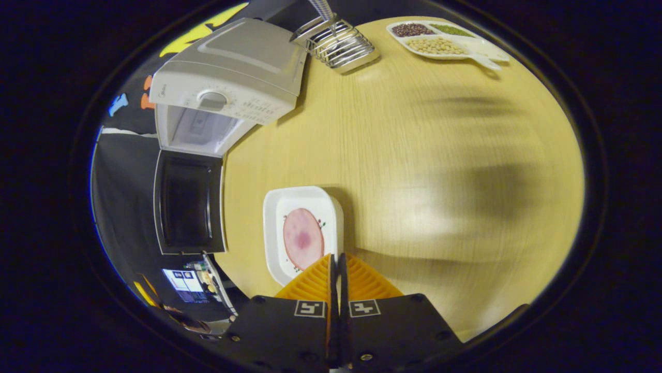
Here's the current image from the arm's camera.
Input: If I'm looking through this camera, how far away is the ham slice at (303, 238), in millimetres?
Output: 188 millimetres
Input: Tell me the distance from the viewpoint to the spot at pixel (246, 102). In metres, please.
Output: 0.174 metres
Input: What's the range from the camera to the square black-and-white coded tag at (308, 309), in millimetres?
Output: 59 millimetres
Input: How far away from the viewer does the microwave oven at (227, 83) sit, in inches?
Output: 5.0 inches
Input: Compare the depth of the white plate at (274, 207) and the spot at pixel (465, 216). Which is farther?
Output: the white plate at (274, 207)
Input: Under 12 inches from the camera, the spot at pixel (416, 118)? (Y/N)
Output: Y
